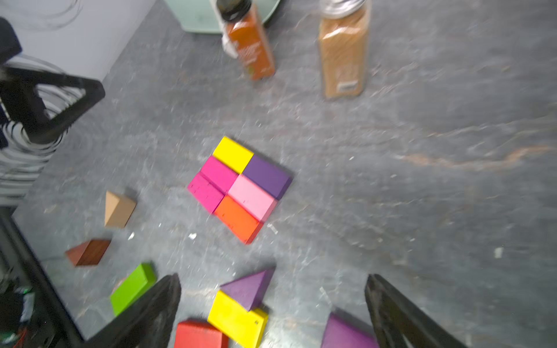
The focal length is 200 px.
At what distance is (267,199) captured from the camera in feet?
0.771

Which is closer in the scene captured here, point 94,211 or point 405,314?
point 405,314

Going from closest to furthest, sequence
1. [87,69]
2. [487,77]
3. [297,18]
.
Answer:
[487,77] → [297,18] → [87,69]

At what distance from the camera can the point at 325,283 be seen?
0.660 ft

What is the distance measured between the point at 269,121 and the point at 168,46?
0.345 meters

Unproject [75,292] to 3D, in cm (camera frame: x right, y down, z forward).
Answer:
(-31.0, 17.5, 30.6)

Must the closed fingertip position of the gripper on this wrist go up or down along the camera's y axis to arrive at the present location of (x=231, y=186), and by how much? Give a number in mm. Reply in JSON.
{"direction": "up", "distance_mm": 34}

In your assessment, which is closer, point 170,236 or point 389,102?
point 389,102

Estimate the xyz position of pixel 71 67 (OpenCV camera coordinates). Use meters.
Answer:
(-0.510, -0.252, 0.494)

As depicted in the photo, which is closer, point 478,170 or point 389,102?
point 478,170

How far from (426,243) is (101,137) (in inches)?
22.88

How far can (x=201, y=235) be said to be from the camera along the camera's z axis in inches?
10.45

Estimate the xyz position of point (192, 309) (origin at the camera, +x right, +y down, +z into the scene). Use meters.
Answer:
(-0.098, 0.155, 0.238)

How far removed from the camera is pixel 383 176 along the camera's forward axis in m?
0.216

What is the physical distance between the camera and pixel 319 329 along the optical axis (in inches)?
7.51

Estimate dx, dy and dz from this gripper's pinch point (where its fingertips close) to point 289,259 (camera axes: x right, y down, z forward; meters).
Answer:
(0.018, 0.040, 0.124)

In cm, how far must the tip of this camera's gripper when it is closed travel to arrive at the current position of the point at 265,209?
13.7

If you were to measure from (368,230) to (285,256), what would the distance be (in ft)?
0.306

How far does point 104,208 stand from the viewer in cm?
34.6

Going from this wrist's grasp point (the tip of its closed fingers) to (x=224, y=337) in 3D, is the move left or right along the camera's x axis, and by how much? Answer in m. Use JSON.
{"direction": "left", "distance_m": 0.052}

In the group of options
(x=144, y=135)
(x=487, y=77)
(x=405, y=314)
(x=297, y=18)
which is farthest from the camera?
(x=144, y=135)

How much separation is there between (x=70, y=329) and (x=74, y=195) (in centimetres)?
22.2

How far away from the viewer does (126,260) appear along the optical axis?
29.3cm

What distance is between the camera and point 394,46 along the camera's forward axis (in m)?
0.261

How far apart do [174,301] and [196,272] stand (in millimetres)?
180

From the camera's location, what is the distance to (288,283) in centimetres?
21.3

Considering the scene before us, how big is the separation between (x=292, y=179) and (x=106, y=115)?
463 mm
